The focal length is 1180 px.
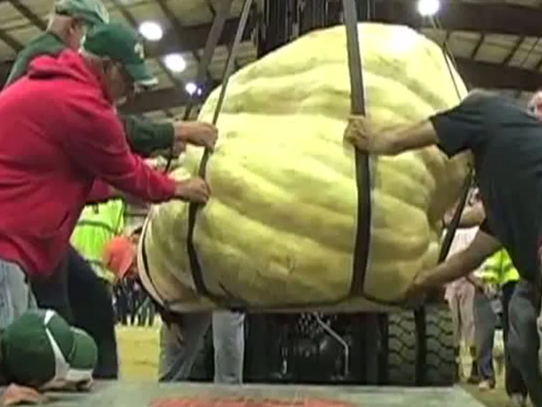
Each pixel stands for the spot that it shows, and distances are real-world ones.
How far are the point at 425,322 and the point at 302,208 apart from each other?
68.3 inches

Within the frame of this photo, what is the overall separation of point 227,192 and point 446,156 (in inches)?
23.3

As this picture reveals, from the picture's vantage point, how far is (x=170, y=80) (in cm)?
2044

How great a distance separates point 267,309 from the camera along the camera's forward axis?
3173mm

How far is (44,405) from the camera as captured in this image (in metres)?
2.88

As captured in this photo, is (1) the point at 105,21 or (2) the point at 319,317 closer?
(1) the point at 105,21

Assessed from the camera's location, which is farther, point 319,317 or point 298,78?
point 319,317

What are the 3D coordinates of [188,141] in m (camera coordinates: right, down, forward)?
(-0.22, -0.16, 3.11)

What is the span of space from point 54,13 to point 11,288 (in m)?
1.06

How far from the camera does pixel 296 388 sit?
339 cm

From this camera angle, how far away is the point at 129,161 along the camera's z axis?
3182 millimetres

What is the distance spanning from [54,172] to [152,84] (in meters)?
0.37

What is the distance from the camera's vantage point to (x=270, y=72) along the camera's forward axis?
3.16m

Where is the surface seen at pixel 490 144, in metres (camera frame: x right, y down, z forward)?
(0.57, -0.15, 3.10)

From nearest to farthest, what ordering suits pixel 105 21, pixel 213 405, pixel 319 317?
pixel 213 405
pixel 105 21
pixel 319 317

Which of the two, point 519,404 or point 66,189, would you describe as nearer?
point 66,189

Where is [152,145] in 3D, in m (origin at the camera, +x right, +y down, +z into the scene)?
(-0.36, -0.17, 3.54)

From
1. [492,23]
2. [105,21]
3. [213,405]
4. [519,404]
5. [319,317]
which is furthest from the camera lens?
[492,23]

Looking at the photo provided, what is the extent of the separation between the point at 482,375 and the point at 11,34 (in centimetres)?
996

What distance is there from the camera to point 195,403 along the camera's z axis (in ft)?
9.43

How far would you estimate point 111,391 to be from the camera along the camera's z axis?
321 cm

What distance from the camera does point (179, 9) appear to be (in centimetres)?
1627

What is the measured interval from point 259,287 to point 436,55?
2.72 feet
